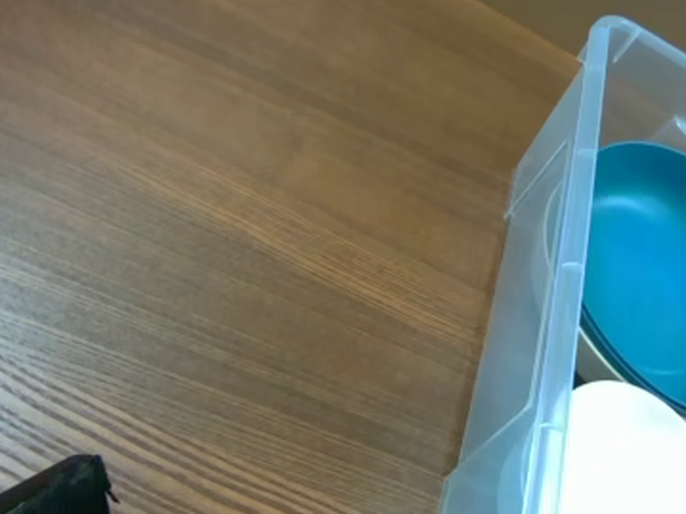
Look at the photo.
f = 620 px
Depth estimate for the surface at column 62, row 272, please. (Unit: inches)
13.5 in
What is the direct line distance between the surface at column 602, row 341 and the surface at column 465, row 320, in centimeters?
9.2 cm
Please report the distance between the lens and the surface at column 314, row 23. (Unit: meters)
0.507 m
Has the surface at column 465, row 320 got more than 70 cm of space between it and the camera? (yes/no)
No
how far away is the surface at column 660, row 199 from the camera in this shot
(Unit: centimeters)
44.3 cm
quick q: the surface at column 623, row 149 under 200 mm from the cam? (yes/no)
No
